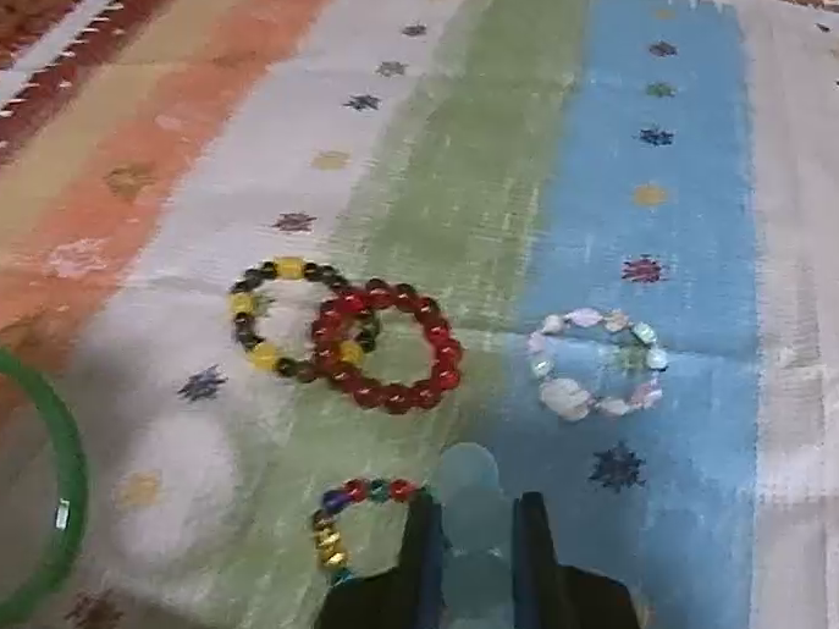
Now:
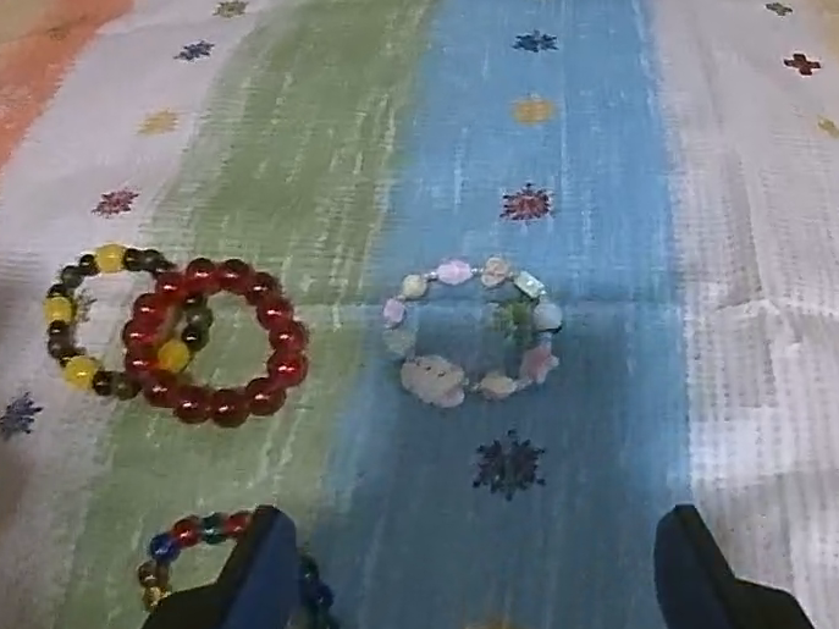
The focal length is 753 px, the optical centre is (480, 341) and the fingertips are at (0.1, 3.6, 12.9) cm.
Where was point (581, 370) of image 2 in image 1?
[678, 402]
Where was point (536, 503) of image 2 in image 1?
[637, 498]
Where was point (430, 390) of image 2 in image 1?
[561, 405]
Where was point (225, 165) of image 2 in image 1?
[392, 206]
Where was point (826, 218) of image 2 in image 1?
out of view
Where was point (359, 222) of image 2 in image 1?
[507, 269]
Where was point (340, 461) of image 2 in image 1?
[485, 451]
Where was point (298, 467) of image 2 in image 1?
[451, 451]
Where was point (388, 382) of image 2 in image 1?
[528, 396]
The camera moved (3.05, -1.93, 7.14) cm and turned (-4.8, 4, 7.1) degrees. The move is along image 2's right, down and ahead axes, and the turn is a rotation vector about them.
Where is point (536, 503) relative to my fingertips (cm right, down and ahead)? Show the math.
Match in image 1: (637, 498)
Lens distortion: small
With the camera's turn undone = (637, 498) rotated by (4.8, -4, -7.1) degrees = (595, 415)
Shift in y = 415 − 503 = -88 px
Pixels from centre = 415 − 341 = 74 px
Depth = (focal length × move down − pixels from centre × move ahead) ÷ shift = (753 × (-1.93) − 74 × 7.14) ÷ (-88) = (-1453.29 − 528.36) ÷ (-88) = -1981.65 ÷ (-88) = 22.5 cm
Right of the camera = (x − centre x) × depth ÷ focal length = (536 − 480) × 22.5 ÷ 753 = 1.7 cm
Down from the camera = (y − centre y) × depth ÷ focal length = (503 − 341) × 22.5 ÷ 753 = 4.8 cm
From the fingertips = (right, down, depth) − fingertips = (1.7, 4.8, 22.5) − (0.1, 3.6, 12.9) = (1.6, 1.2, 9.6) cm
Would the fingertips close on that exact spot? no
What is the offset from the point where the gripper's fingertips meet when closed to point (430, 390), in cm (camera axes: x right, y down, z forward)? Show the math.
Match in image 1: (561, 405)
Lens distortion: small
With the camera's turn undone = (561, 405) rotated by (4.8, -4, -7.1) degrees = (511, 335)
Shift in x = 511 − 430 = 81 px
Pixels from centre = 511 − 480 = 31 px
Depth = (focal length × move right − pixels from centre × move ahead) ÷ shift = (753 × 3.05 − 31 × 7.14) ÷ 81 = (2296.65 − 221.34) ÷ 81 = 2075.31 ÷ 81 = 25.6 cm
Right of the camera = (x − centre x) × depth ÷ focal length = (430 − 480) × 25.6 ÷ 753 = -1.7 cm
Down from the camera = (y − centre y) × depth ÷ focal length = (390 − 341) × 25.6 ÷ 753 = 1.7 cm
From the fingertips = (right, down, depth) − fingertips = (-1.7, 1.7, 25.6) − (0.1, 3.6, 12.9) = (-1.8, -1.9, 12.7) cm
Would the fingertips close on that exact spot? no
